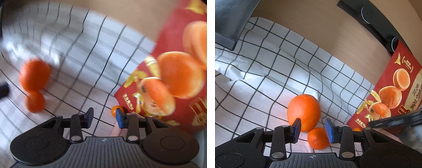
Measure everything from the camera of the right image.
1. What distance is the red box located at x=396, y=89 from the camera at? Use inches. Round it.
13 inches
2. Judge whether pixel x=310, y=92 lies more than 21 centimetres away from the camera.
Yes
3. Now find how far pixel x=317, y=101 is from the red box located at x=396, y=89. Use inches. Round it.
11 inches
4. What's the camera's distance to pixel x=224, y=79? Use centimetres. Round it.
18 centimetres
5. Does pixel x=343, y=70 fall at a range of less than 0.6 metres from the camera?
Yes
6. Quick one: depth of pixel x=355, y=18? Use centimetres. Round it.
31 centimetres
